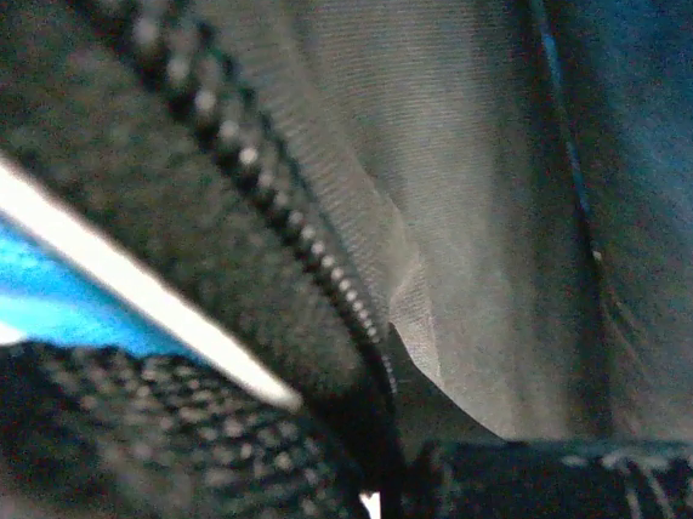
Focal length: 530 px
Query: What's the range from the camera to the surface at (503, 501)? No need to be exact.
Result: 3 cm.
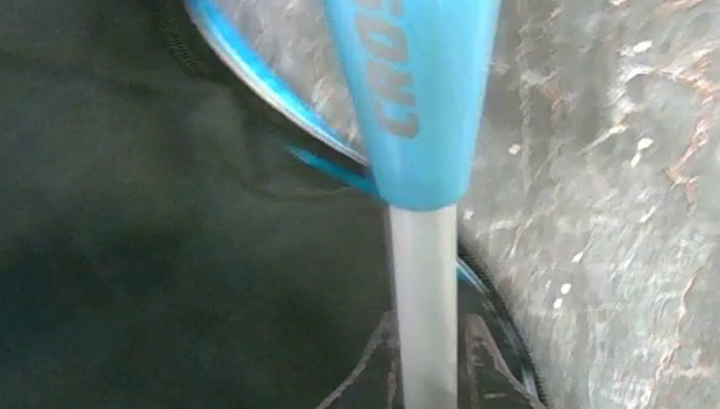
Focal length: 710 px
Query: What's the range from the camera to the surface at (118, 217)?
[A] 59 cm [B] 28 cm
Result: [B]
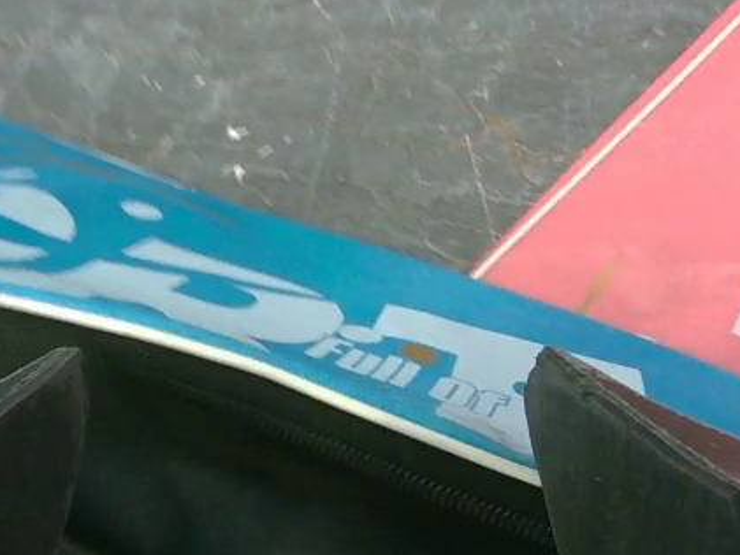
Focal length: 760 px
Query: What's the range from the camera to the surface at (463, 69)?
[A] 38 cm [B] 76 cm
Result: [A]
